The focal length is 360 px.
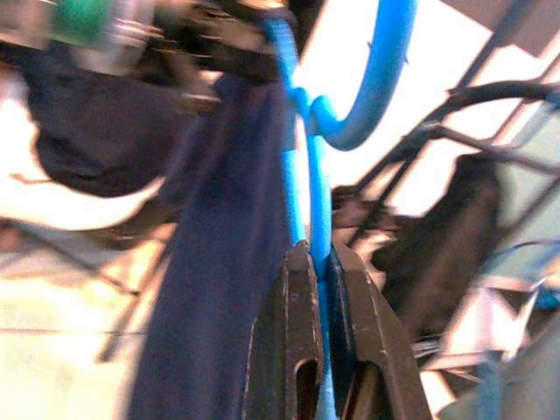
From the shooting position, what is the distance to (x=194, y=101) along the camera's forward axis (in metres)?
0.177

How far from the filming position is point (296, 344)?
6.6 centimetres

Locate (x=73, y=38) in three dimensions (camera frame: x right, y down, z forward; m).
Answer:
(-0.109, -0.088, 0.184)

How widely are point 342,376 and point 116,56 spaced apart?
0.663ft

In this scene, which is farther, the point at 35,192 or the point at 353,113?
the point at 35,192

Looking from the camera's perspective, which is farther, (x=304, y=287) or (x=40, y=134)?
(x=40, y=134)

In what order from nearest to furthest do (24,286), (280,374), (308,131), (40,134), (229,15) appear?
(280,374) → (308,131) → (229,15) → (40,134) → (24,286)

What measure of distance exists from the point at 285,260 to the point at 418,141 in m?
0.282

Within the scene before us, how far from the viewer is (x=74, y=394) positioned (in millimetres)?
773

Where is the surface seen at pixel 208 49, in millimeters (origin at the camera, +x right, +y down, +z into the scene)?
(-39, -84, 188)

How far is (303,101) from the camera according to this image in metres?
0.115

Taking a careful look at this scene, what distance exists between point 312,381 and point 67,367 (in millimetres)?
950

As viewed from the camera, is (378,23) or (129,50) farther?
(129,50)

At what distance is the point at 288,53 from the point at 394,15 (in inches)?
3.62

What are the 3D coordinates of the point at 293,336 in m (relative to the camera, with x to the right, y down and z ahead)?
(0.002, 0.025, 0.068)

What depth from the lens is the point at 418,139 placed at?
327 millimetres

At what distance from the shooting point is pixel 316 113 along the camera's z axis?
9.9 centimetres

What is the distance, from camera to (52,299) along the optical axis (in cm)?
88.3

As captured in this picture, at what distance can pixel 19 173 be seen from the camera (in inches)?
21.40

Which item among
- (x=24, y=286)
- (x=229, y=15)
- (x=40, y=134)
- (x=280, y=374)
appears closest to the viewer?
(x=280, y=374)

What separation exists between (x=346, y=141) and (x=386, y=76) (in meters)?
0.022

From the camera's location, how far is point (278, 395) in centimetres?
6.0

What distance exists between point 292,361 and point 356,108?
0.054m
